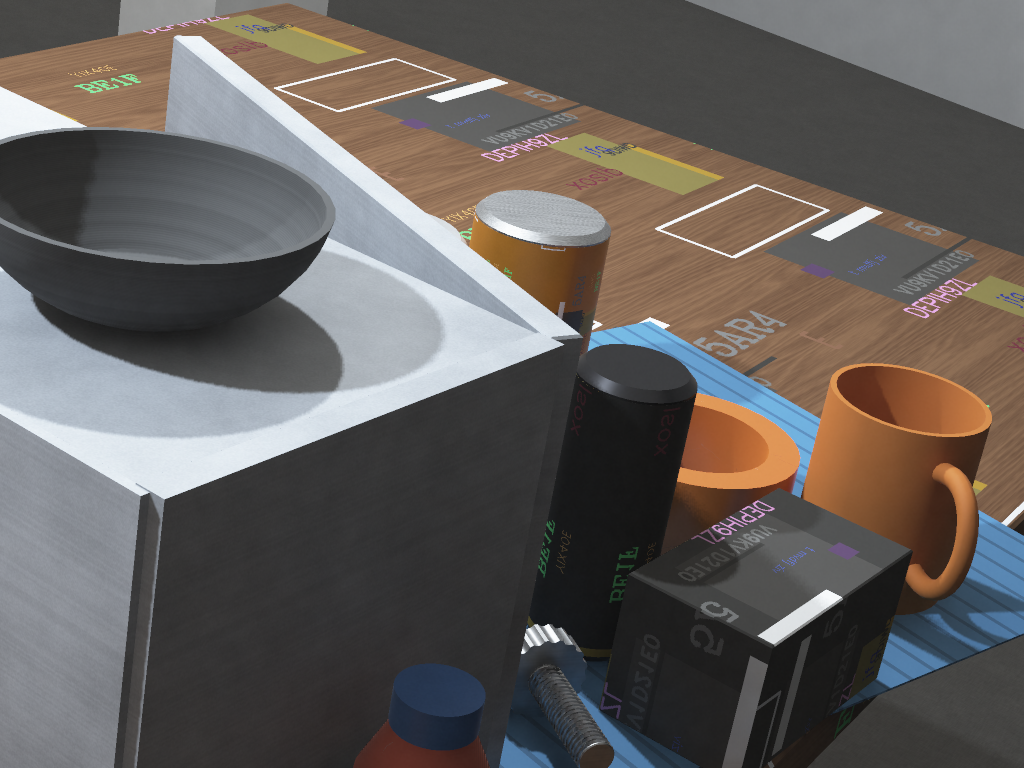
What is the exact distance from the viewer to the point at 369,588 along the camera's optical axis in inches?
25.89

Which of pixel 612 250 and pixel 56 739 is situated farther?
pixel 612 250

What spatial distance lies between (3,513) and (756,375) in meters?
0.68

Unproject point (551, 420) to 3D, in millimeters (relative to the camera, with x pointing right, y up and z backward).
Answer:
(14, -13, -720)

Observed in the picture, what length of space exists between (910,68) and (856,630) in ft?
12.39

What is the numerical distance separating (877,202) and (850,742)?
180.8cm

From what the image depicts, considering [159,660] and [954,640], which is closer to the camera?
[159,660]

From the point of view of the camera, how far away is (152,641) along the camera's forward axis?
575mm

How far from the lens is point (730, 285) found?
1.34m

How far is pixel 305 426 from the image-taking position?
1.998 ft

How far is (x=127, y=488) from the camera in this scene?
0.56 m

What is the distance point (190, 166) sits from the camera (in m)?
0.71

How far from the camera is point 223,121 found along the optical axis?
36.23 inches

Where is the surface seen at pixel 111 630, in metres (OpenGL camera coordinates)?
(-0.115, -0.071, -0.578)

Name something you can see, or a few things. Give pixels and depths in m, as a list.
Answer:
- box (753, 631): 0.796 m
- can (611, 488): 0.844 m

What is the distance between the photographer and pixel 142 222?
708mm

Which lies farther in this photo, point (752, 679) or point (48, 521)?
point (752, 679)

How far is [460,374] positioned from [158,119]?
2.779 feet
